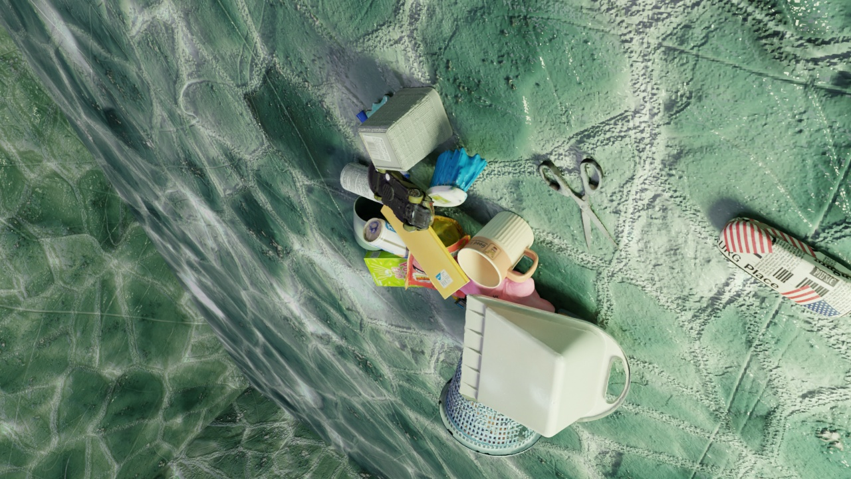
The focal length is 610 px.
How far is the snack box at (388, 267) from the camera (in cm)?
129.1
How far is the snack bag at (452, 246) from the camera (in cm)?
118.8
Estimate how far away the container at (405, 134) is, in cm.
95.4
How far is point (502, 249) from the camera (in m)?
0.954
